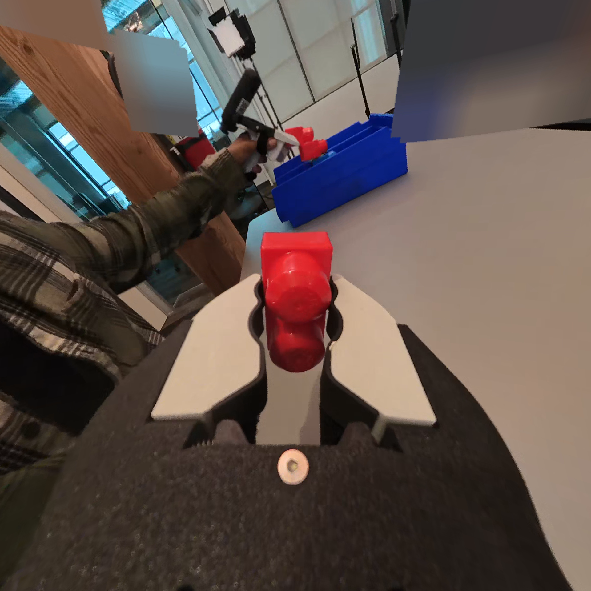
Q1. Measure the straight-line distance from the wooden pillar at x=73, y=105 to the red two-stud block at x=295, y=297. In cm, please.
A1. 87.5cm

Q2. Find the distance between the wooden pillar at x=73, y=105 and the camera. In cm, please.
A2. 60.4cm

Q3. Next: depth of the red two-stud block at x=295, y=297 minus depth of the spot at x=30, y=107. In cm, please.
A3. -299.5cm

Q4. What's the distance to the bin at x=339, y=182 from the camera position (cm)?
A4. 51.3cm

